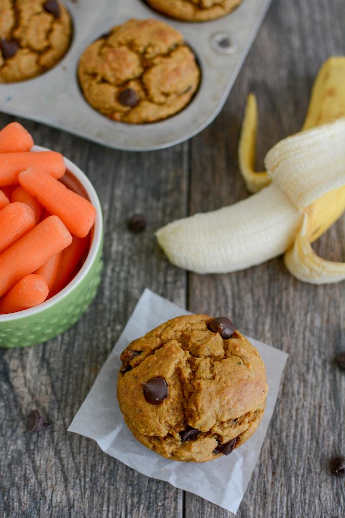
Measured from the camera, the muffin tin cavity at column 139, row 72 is four hundred eleven millimetres away.
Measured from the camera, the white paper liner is three hundred fifty-seven millimetres away.
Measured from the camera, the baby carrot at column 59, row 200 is three hundred forty-seven millimetres away.
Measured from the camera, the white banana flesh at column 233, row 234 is three hundred ninety-four millimetres away.
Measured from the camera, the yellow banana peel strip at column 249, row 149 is four hundred thirty-two millimetres away.
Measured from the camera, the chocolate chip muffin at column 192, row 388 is three hundred thirty-eight millimetres away.
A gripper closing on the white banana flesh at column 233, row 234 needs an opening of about thirty-four millimetres.
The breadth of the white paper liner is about ninety-one millimetres.
